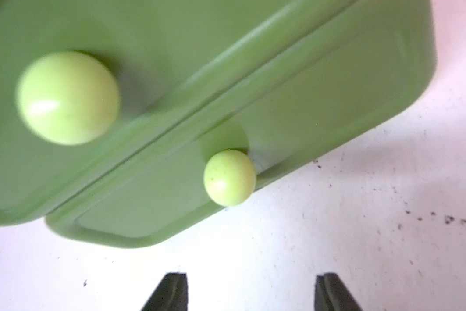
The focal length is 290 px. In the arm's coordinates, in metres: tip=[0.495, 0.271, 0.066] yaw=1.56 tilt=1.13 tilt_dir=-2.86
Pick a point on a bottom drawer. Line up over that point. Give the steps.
Bottom drawer: pixel (350, 76)
Going straight down, the gripper lands at: (318, 302)
Error right in the picture ≈ 0.041 m
Error up in the picture ≈ 0.064 m
Picture right, in the arm's axes = (cos(yaw), sin(yaw)) = (cos(1.56), sin(1.56)) = (0.011, 1.000)
Picture up, in the arm's axes = (-sin(yaw), cos(yaw)) = (-1.000, 0.011)
Move = error right × picture right + error up × picture up = 0.041 × (0.011, 1.000) + 0.064 × (-1.000, 0.011) = (-0.064, 0.042) m
New position = tip + move = (0.495, 0.271) + (-0.064, 0.042) = (0.431, 0.313) m
Distance to move = √((-0.064)² + 0.042²) = 0.077 m
Lined up before the move (within 0.02 m)? 0.077 ≥ 0.02, so no
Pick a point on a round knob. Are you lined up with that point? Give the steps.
Round knob: pixel (66, 91)
Going straight down, the gripper lands at: (318, 302)
Error right in the picture ≈ -0.014 m
Error up in the picture ≈ 0.035 m
Picture right, in the arm's axes = (cos(yaw), sin(yaw)) = (cos(1.56), sin(1.56)) = (0.011, 1.000)
Picture up, in the arm's axes = (-sin(yaw), cos(yaw)) = (-1.000, 0.011)
Move = error right × picture right + error up × picture up = -0.014 × (0.011, 1.000) + 0.035 × (-1.000, 0.011) = (-0.035, -0.014) m
New position = tip + move = (0.495, 0.271) + (-0.035, -0.014) = (0.460, 0.257) m
Distance to move = √((-0.035)² + (-0.014)²) = 0.038 m
Lined up (within 0.02 m)? 0.038 ≥ 0.02, so no
